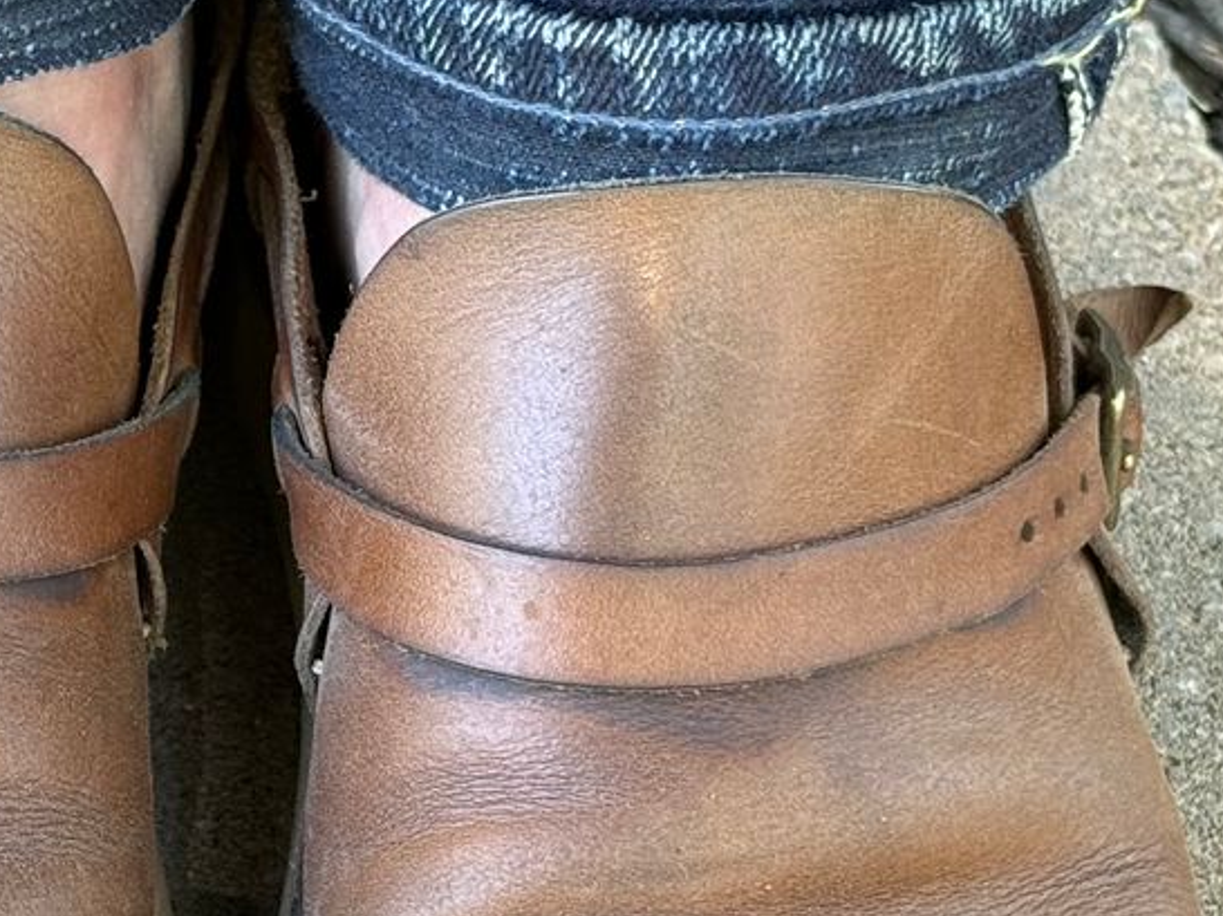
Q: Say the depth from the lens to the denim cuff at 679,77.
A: The camera is 0.415 m from the denim cuff at 679,77.
